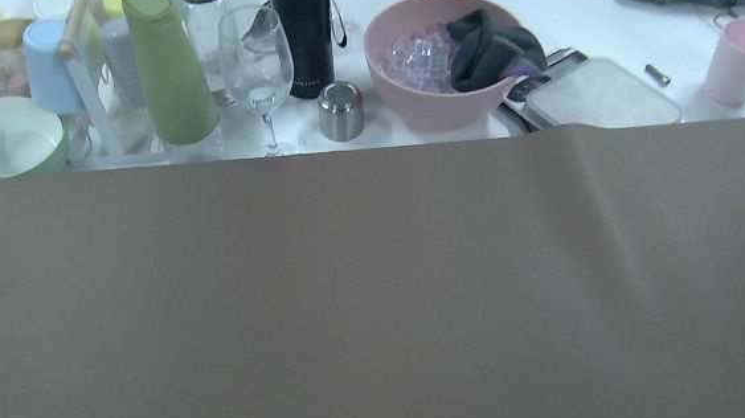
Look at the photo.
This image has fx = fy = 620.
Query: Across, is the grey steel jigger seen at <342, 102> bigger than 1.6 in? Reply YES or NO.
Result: YES.
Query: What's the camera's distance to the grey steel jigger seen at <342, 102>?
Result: Looks like 0.750 m.
